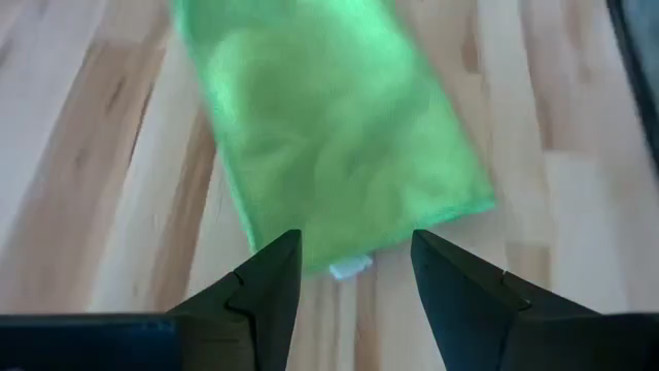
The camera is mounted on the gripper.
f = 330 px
fingertip distance (the green towel @ x=355, y=169) = 92 mm
